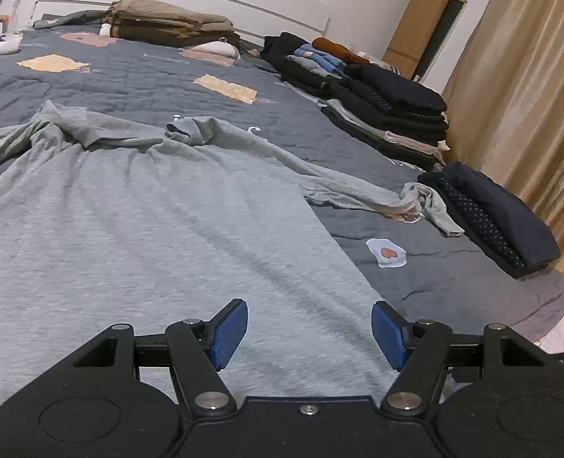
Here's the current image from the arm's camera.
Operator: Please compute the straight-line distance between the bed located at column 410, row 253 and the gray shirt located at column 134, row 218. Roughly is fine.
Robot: ~15 in
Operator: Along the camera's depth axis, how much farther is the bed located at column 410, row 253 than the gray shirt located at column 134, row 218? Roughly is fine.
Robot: That's about 6 in.
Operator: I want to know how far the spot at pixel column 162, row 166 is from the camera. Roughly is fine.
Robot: It's 16 in away.
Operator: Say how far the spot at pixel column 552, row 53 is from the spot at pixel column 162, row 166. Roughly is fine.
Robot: About 71 in, straight-line.
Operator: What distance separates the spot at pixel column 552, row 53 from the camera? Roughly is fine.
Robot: It's about 40 in away.
